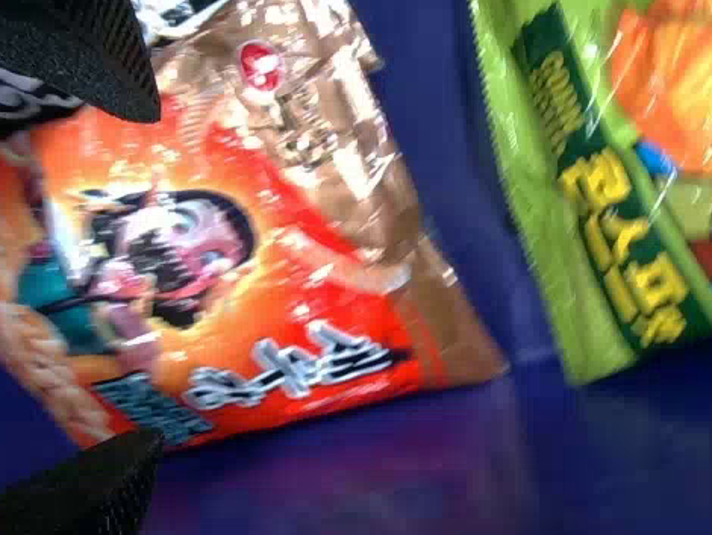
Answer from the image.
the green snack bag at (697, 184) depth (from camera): 15.8 centimeters
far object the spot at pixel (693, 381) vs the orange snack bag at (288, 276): the orange snack bag at (288, 276)
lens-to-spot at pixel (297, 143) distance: 20.5 centimeters
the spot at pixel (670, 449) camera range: 15.6 centimeters
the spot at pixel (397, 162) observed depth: 20.8 centimeters
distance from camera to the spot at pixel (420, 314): 22.8 centimeters
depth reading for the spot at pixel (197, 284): 22.9 centimeters
